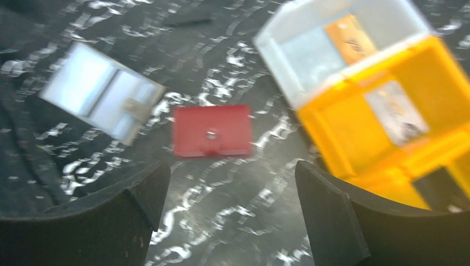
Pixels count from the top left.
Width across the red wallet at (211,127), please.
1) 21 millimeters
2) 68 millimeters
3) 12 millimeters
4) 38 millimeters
2)
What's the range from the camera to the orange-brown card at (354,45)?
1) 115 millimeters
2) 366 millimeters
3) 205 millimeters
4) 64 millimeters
2)
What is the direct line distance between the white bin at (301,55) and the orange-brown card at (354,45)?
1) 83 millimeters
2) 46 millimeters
1)
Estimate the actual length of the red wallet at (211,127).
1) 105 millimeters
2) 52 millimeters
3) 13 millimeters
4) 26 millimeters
1)
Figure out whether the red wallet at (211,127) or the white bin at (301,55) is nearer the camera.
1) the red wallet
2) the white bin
1)
